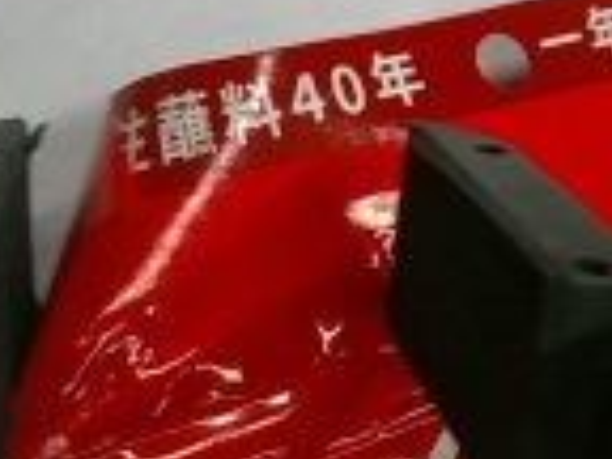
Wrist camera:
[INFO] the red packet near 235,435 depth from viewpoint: 10 centimeters
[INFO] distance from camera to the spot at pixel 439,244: 9 centimeters
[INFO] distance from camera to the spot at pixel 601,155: 13 centimeters
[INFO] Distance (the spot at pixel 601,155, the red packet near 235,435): 6 centimeters
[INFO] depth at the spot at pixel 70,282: 9 centimeters
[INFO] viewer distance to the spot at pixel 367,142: 11 centimeters
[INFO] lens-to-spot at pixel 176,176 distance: 10 centimeters
